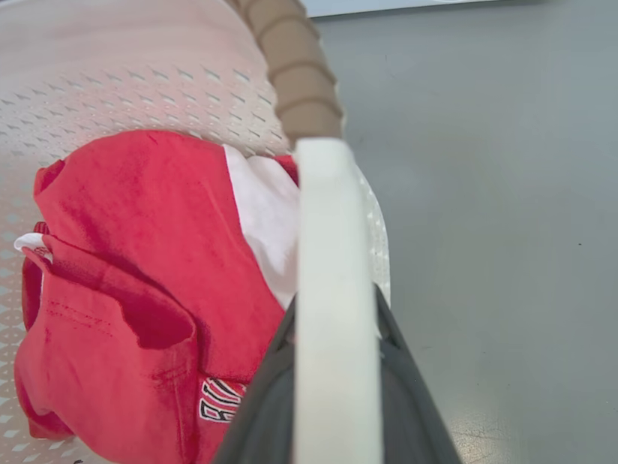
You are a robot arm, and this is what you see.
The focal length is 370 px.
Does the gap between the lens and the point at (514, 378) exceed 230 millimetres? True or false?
true
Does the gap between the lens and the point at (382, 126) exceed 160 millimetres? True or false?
true
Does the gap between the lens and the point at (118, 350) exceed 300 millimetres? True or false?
false
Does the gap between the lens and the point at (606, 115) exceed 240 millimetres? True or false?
true
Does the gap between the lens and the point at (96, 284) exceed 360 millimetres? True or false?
false
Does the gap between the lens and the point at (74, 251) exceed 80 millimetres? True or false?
true
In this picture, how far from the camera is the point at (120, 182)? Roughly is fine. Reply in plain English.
From where the picture was taken, the point at (120, 182) is about 196 millimetres away.
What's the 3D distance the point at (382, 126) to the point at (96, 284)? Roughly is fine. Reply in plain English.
The point at (382, 126) and the point at (96, 284) sit about 303 millimetres from each other.
